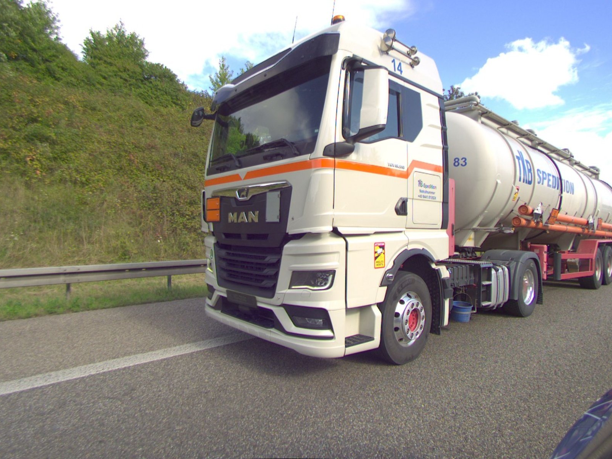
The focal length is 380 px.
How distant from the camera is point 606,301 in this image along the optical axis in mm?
7982

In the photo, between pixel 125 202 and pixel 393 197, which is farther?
pixel 125 202

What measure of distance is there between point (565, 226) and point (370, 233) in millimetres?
6654

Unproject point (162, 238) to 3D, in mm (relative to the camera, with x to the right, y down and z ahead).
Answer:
(-4347, 274, 11338)

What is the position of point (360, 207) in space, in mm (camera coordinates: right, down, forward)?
(526, -201, 3668)

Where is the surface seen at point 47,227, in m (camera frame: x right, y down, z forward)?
(-7.53, -0.05, 10.76)

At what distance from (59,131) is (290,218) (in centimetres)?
1382

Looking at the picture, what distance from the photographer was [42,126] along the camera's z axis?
14.0 m

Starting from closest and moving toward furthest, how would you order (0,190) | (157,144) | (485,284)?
(485,284) < (0,190) < (157,144)

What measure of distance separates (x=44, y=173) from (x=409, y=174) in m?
13.5

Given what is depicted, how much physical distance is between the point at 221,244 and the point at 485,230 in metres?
4.85

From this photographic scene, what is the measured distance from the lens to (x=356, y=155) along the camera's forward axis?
142 inches

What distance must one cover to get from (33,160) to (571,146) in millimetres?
16789

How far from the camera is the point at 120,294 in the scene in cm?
910

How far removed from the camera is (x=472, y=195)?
6193 mm

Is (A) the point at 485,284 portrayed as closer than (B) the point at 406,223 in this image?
No

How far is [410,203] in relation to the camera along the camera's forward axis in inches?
162

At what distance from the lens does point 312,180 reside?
3539mm

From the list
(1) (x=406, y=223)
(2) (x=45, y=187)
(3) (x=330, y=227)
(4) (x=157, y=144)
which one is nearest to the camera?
(3) (x=330, y=227)

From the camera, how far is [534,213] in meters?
6.96

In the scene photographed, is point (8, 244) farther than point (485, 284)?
Yes

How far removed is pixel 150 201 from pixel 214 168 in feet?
29.8

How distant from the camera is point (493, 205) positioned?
644 centimetres
